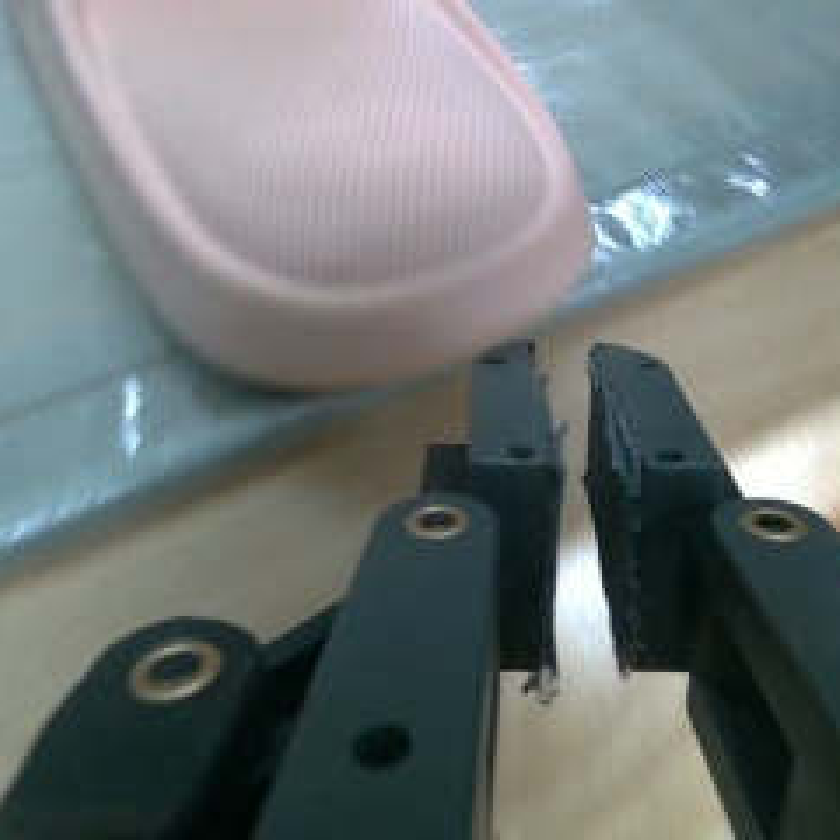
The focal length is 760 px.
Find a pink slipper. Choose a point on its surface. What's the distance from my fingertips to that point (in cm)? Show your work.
Where the fingertips would meet: pixel (548, 387), depth ≈ 10.8 cm
Pink slipper: pixel (334, 173), depth ≈ 13.6 cm
Forward = object depth - fingertip depth = 13.6 - 10.8 = 2.8 cm
Right of the fingertips ≈ -3.7 cm
Down from the fingertips ≈ -4.0 cm
Distance = √(forward² + right² + down²) = √(2.8² + (-3.7)² + (-4.0)²) = 6.1 cm
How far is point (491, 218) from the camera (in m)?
0.13
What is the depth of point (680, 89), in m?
0.21
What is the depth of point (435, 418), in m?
0.15
